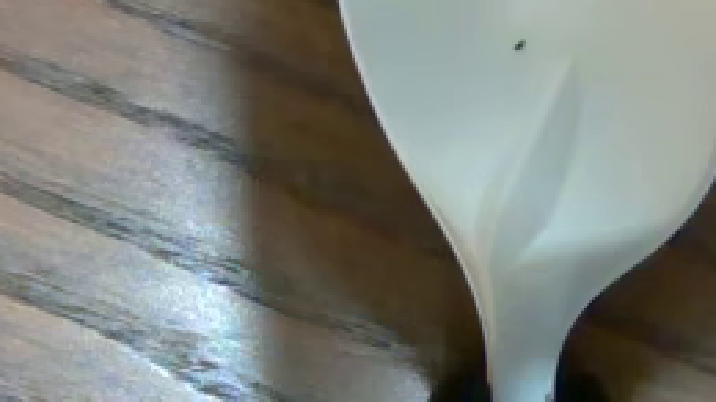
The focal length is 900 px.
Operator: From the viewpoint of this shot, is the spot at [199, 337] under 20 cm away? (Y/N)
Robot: Y
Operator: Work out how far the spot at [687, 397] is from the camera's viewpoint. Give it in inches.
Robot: Its depth is about 3.8 in.
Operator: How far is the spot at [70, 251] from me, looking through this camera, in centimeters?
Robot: The depth is 10.0 cm.
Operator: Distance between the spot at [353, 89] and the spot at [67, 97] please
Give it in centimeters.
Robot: ~2.8 cm
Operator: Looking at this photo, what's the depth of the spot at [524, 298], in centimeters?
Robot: 9.2 cm.
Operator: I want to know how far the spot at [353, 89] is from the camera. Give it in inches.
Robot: About 3.4 in.
